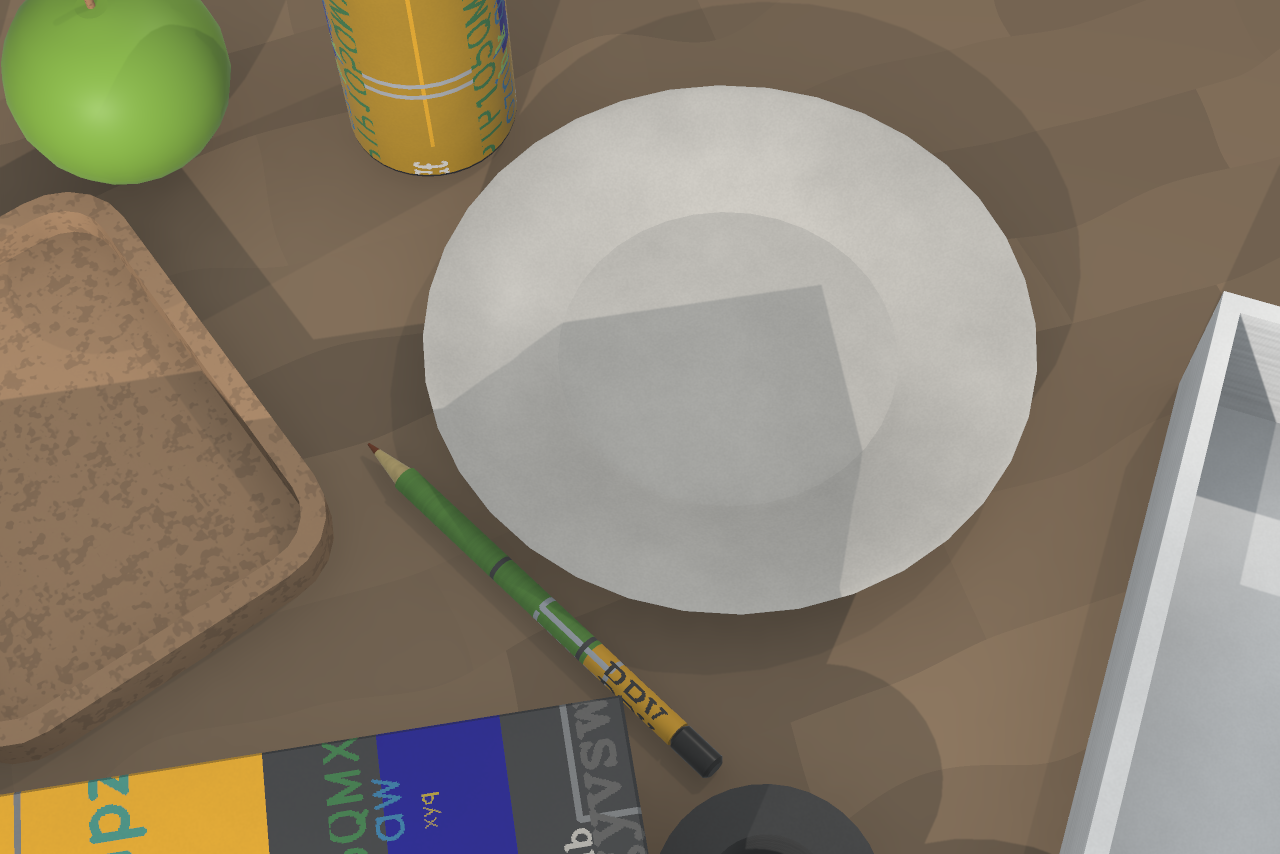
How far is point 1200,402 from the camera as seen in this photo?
50.5cm

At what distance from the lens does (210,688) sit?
525 mm

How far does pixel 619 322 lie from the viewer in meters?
0.574

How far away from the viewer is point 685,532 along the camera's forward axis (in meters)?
0.535

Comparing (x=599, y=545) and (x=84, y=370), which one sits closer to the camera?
(x=599, y=545)

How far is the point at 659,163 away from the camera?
23.31 inches

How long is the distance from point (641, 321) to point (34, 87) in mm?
189

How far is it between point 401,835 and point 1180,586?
9.08 inches

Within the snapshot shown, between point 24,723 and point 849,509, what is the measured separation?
230 millimetres

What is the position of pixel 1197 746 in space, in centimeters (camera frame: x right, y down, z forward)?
(14.8, 8.5, 51.1)

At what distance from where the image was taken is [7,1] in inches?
25.18

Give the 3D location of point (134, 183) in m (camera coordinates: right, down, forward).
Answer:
(-0.155, -0.075, 0.589)

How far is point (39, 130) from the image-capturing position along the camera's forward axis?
1.856 feet

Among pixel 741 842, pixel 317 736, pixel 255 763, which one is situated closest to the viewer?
pixel 255 763

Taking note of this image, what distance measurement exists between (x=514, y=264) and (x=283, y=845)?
204mm

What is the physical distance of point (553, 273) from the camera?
0.578 meters

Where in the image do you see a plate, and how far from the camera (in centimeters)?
(730, 349), 56.9 centimeters
